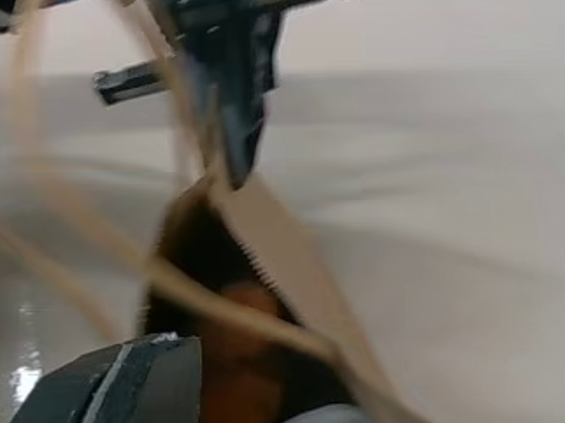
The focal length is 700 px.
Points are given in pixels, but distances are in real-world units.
1. Between the point at (304, 418) and the point at (128, 390), what's the distance?
189mm
2. Between the point at (97, 374) and the point at (485, 218), what's the distance?
349mm
3. Between the point at (155, 372) and the point at (272, 13), what's the distance?
250mm
4. what depth is the point at (155, 372) at
78mm
5. Which is further off, the point at (97, 374) or the point at (304, 418)?
the point at (304, 418)
6. Distance from camera to the point at (485, 218): does it exceed 980mm? True or false?
false
